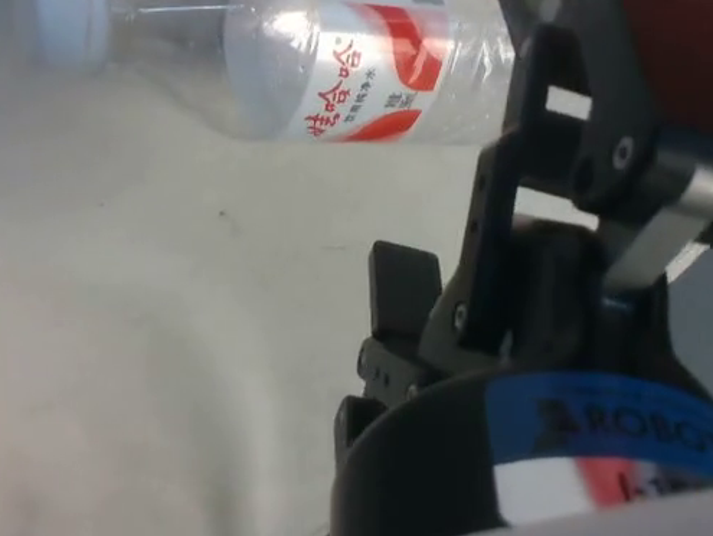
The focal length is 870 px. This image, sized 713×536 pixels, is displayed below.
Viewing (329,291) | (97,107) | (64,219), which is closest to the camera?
(97,107)

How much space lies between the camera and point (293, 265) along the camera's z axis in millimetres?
424

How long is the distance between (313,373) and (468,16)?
0.906 feet

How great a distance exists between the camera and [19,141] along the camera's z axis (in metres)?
0.306

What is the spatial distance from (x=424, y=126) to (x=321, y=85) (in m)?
0.049

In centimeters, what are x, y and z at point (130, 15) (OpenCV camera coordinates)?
(-6.2, -6.9, 24.0)

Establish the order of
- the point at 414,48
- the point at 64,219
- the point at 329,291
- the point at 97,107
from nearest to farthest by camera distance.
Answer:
1. the point at 414,48
2. the point at 97,107
3. the point at 64,219
4. the point at 329,291

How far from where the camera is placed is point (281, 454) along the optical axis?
0.561 metres

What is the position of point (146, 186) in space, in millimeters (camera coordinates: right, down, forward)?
(-83, -32, 346)

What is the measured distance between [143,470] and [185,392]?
7.0cm

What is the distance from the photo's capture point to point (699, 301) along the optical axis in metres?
1.166

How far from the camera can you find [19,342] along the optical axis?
381 millimetres

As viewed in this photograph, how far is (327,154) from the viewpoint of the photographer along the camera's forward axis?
0.377m

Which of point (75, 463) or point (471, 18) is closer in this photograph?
point (471, 18)

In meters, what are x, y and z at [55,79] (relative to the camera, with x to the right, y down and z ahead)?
(-0.101, -0.063, 0.294)

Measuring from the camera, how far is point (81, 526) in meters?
0.517

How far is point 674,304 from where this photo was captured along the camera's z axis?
3.887ft

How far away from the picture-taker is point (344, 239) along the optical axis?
427 mm

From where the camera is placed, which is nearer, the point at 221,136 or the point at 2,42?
the point at 2,42

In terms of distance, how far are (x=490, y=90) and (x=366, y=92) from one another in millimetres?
50

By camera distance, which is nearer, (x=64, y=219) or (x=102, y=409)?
(x=64, y=219)

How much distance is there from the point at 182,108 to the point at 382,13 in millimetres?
100

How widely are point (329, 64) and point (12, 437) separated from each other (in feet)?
0.899
